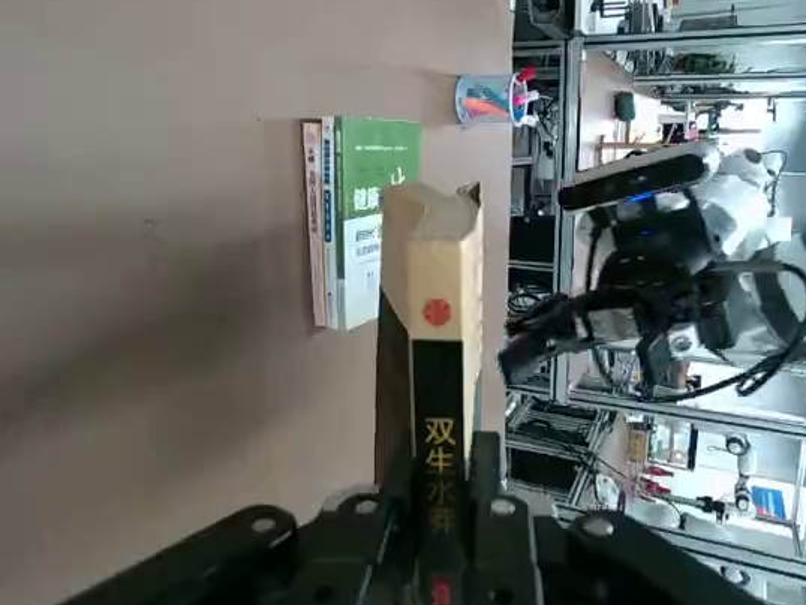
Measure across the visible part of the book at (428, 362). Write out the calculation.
Real span ≈ 9.3 cm
Opposite edges: (420, 591), (434, 191)
Span in pixels = √((434 - 420)² + (591 - 191)²) = 400 px
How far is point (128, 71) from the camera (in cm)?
43.3
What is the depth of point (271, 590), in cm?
9.9
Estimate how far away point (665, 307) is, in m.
0.42
